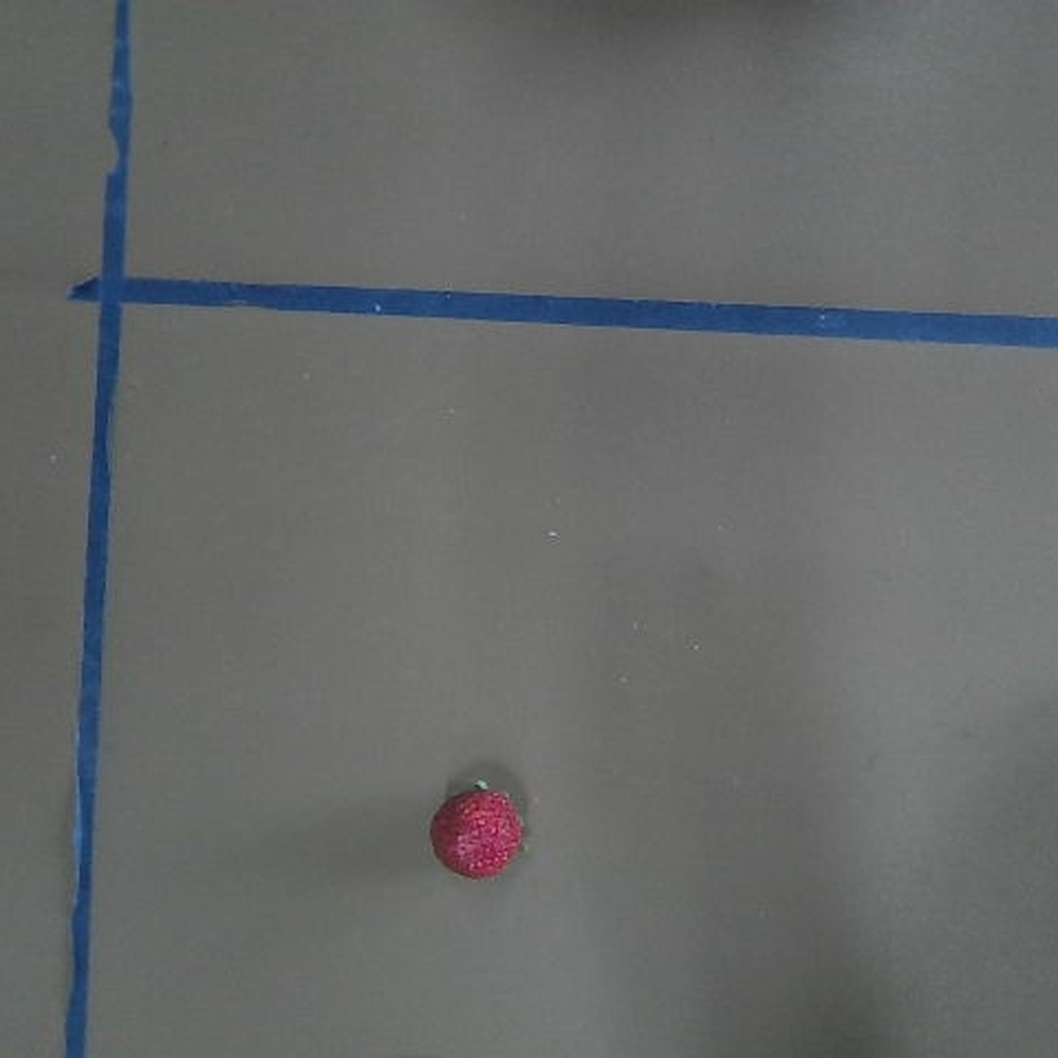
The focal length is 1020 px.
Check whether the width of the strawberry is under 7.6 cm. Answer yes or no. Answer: yes
